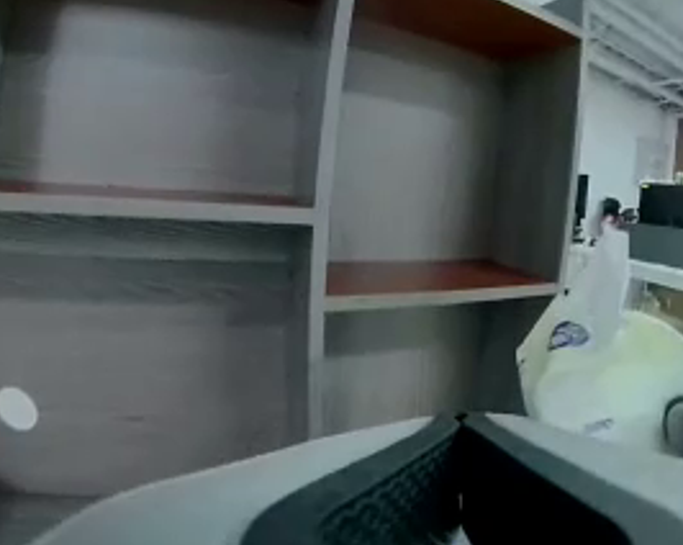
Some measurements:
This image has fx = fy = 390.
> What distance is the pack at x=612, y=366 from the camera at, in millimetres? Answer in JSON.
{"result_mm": 142}
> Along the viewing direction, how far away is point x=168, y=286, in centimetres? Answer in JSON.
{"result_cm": 38.8}
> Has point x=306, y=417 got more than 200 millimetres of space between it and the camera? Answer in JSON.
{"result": true}
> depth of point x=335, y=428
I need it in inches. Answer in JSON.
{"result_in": 18.7}
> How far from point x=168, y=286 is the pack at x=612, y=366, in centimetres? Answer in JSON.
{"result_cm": 37.7}
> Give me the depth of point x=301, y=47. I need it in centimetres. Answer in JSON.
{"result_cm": 36.2}
